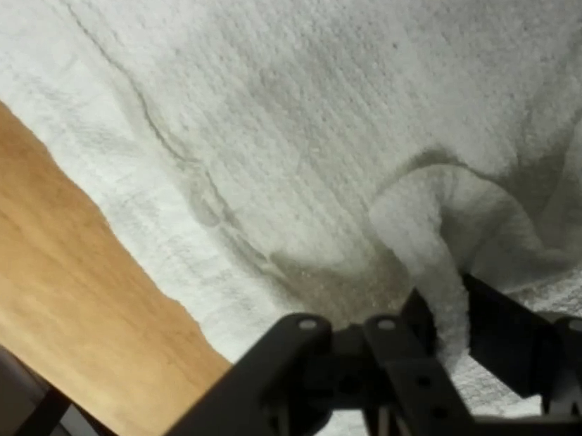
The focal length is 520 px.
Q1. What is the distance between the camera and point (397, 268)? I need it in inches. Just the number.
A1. 7.4

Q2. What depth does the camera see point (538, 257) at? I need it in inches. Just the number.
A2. 6.4

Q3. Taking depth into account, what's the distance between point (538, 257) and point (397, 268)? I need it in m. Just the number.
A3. 0.050

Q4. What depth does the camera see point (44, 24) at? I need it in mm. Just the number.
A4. 186

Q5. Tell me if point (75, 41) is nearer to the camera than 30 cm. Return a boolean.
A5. True

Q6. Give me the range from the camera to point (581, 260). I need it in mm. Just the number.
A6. 160

